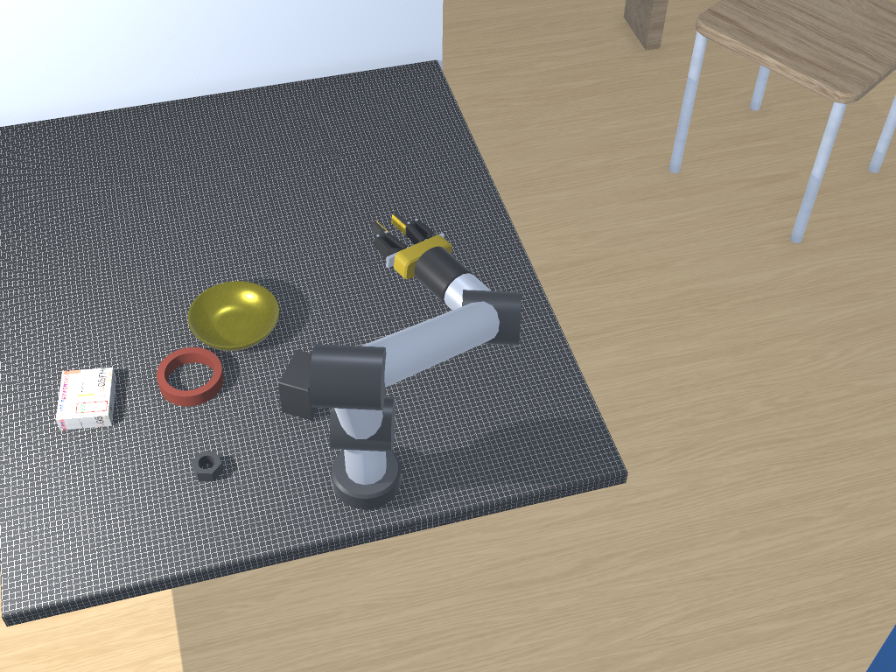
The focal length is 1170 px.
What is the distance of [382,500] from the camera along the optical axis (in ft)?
5.48

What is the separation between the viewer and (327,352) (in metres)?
1.37

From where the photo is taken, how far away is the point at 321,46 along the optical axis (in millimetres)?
2304

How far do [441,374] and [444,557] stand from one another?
0.62 meters

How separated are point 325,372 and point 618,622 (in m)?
1.13

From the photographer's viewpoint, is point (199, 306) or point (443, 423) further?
point (199, 306)

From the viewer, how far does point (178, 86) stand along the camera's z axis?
2.28 m

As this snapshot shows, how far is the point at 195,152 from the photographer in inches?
86.49

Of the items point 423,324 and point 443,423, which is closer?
point 423,324

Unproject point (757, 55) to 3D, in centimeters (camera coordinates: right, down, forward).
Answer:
(71.5, -64.8, 271.2)

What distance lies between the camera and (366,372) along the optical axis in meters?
1.35

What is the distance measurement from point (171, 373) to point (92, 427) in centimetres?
14.8

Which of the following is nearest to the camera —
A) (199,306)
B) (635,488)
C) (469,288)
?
(469,288)

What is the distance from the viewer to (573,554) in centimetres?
234.7

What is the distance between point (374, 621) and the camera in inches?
88.28

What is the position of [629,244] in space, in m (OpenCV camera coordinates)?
(0.455, -0.229, 2.941)
